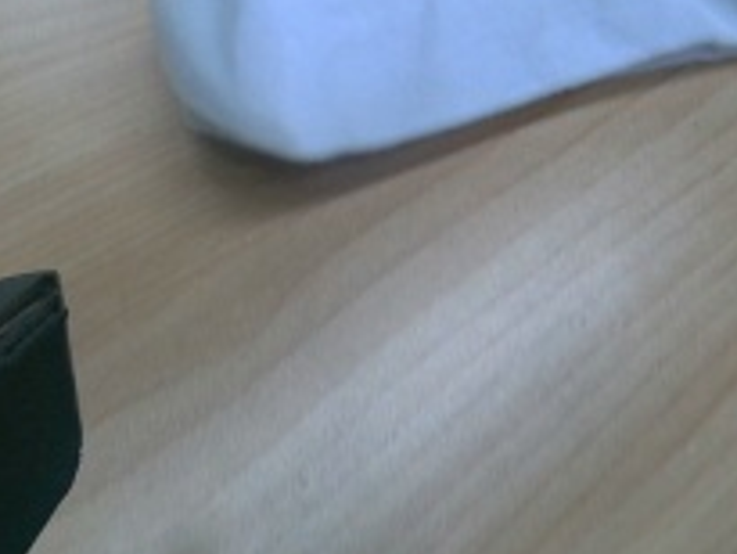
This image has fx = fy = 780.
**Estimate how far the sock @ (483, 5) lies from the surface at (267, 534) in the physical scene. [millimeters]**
137 mm

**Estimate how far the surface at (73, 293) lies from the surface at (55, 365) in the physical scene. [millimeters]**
75 mm

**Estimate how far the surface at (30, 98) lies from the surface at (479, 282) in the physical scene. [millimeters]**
113 mm

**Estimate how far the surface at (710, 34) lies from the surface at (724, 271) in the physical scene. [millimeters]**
67 mm

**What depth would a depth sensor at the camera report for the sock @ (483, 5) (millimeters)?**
199 mm

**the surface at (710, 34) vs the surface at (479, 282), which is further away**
the surface at (710, 34)

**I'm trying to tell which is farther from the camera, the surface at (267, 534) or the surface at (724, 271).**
the surface at (724, 271)

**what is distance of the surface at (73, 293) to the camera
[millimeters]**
160 mm

